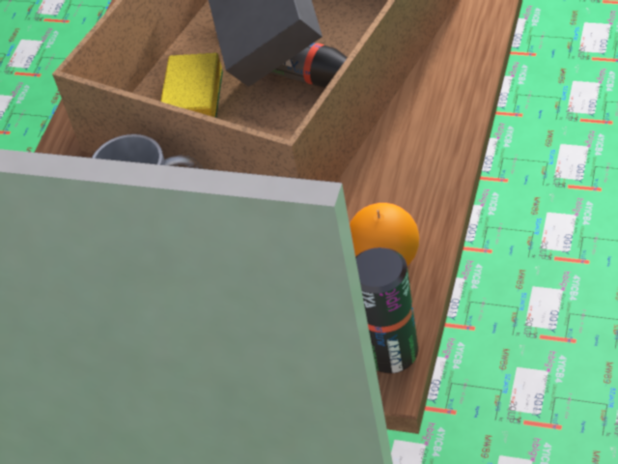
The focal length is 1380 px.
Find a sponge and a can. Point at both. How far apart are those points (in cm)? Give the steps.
Sponge: pixel (193, 82), depth ≈ 158.3 cm
Can: pixel (388, 308), depth ≈ 124.7 cm
Difference across the image ≈ 31.5 cm
Depth difference = 158.3 - 124.7 = 33.6 cm
Total distance = √(difference across the image² + depth difference²) = √(31.5² + 33.6²) = 46.1 cm
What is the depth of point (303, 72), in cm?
157.1
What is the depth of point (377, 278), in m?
1.23
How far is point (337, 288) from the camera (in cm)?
94.6
